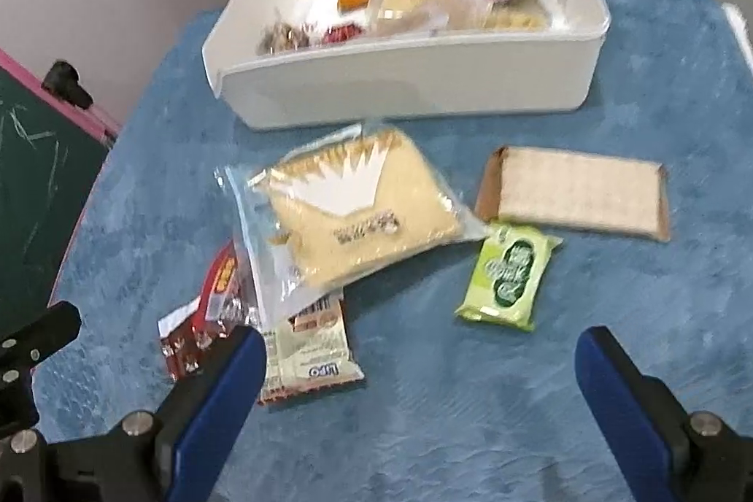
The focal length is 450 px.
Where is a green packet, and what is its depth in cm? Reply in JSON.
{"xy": [507, 276], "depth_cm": 25.6}
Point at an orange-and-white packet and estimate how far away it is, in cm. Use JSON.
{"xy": [310, 351], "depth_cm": 25.4}
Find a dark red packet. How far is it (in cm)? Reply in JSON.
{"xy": [185, 341], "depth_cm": 27.9}
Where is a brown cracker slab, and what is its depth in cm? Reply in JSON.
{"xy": [576, 190], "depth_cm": 27.9}
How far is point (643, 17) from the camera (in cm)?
36.9
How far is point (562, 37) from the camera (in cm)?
25.6
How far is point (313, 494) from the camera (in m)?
0.223
